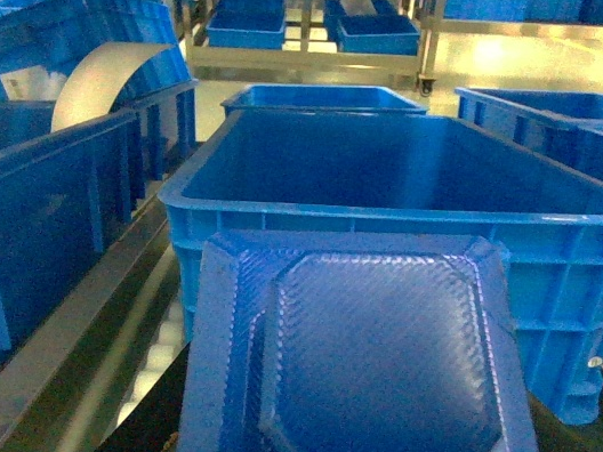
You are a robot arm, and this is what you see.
Q: please estimate depth for the spot at pixel [493, 325]
Measure in millimetres.
A: 62 mm
Q: Which has the larger depth value, the spot at pixel [564, 150] or the spot at pixel [291, 95]?
A: the spot at pixel [291, 95]
Q: please estimate depth for the curved white sheet at pixel [102, 75]
Measure in millimetres.
A: 586 mm
Q: What distance is the spot at pixel [536, 135] from the camera at in millimetres?
A: 725 mm
Q: Please verify whether the lens is less than 1000 mm from the spot at pixel [24, 30].
A: yes
